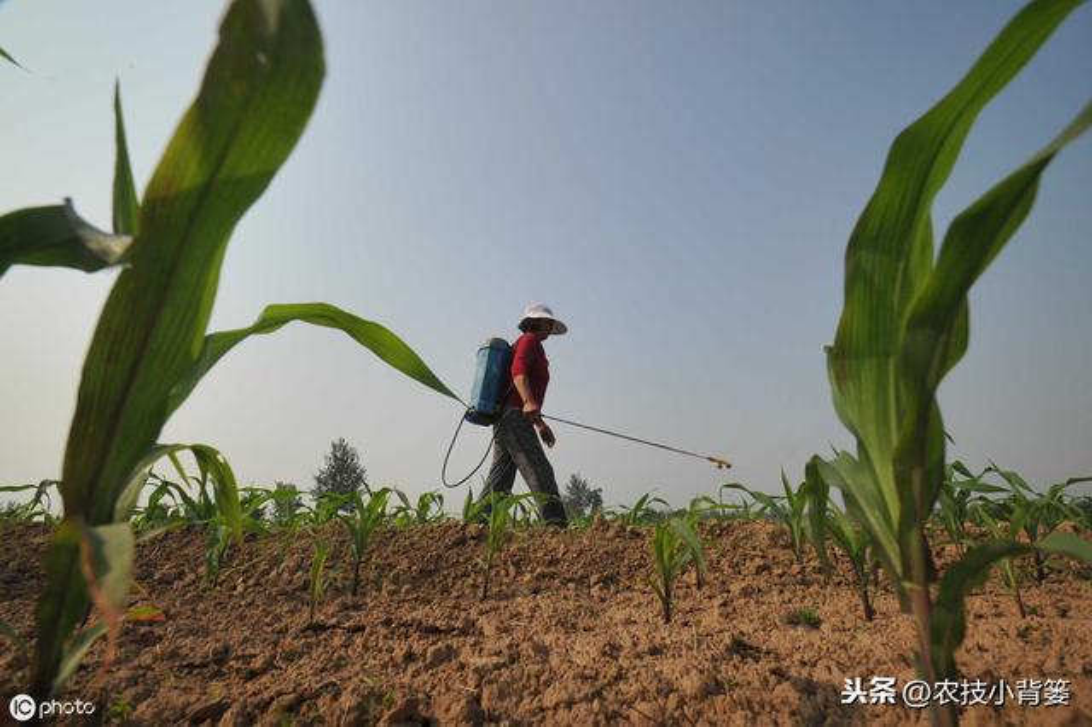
What's your best estimate of how long the farmer is?
Answer: 1.5 meters
From this vantage point, how far off is the farmer?
Answer: 4.8 meters
how long is the dark trousers
Answer: 0.9 meters
From the dark trousers seen at 528,465, how far is the farmer seen at 528,418?
Answer: 0.3 meters
Report the depth value at the dark trousers.
Answer: 4.7 meters
